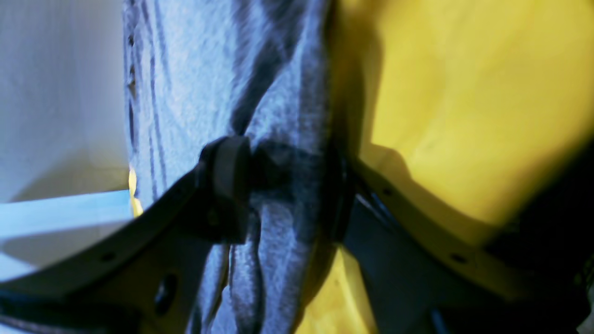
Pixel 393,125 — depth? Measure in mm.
Around 88 millimeters.
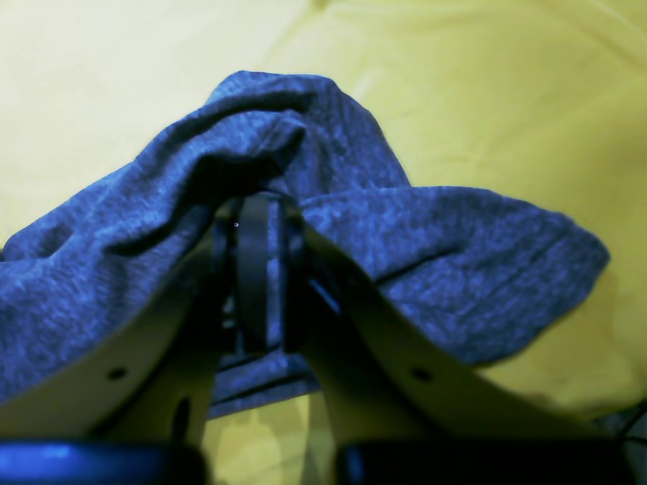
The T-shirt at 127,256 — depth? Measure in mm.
Around 154 millimeters.
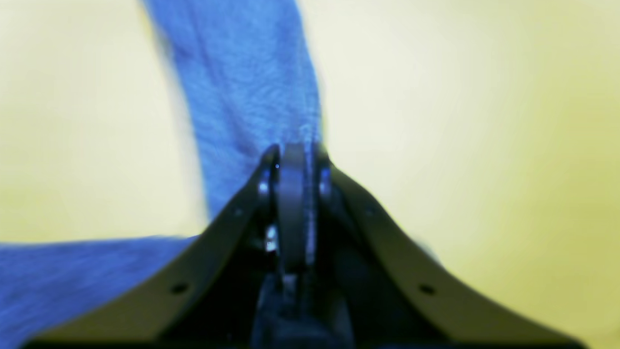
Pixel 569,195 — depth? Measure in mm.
Around 155 millimeters.
